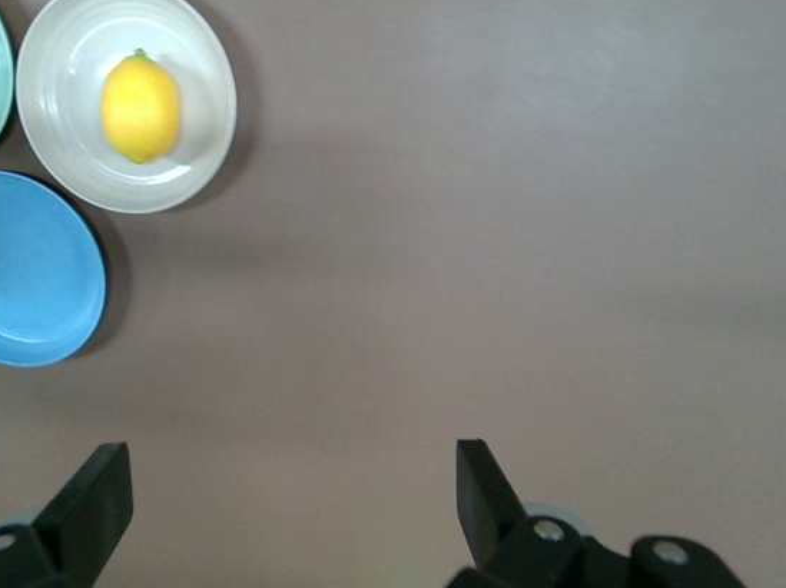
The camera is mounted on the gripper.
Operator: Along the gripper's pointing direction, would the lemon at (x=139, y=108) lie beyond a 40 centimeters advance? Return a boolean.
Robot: false
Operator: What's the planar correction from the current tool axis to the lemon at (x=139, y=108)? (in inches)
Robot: 6 inches to the left, 5 inches up
